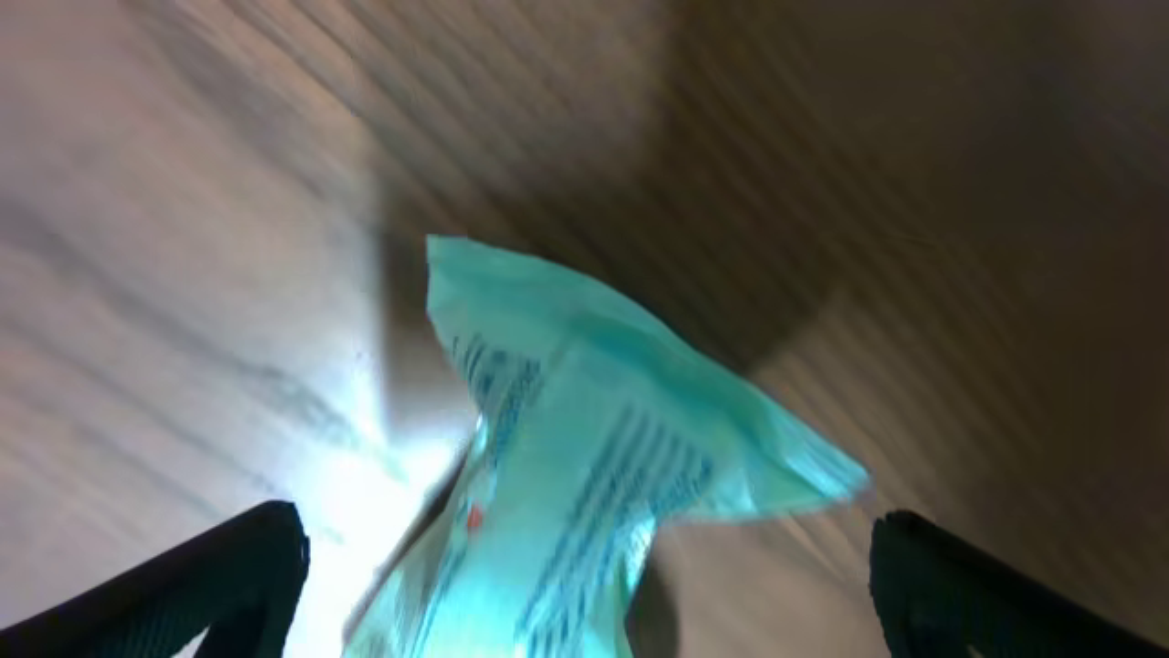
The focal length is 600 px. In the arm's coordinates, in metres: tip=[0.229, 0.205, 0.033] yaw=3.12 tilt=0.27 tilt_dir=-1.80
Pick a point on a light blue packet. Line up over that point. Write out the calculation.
Light blue packet: at (631, 441)
Where the gripper would land: (582, 539)
Error right in the picture ≈ 0.009 m
Error up in the picture ≈ 0.015 m
Picture right, in the arm's axes = (cos(yaw), sin(yaw)) = (cos(3.12), sin(3.12)) = (-1.000, 0.022)
Picture up, in the arm's axes = (-sin(yaw), cos(yaw)) = (-0.022, -1.000)
Move = error right × picture right + error up × picture up = 0.009 × (-1.000, 0.022) + 0.015 × (-0.022, -1.000) = (-0.009, -0.015) m
New position = tip + move = (0.229, 0.205) + (-0.009, -0.015) = (0.220, 0.190) m
Distance to move = √((-0.009)² + (-0.015)²) = 0.017 m
Lined up before the move (within 0.02 m)? 0.017 < 0.02, so yes
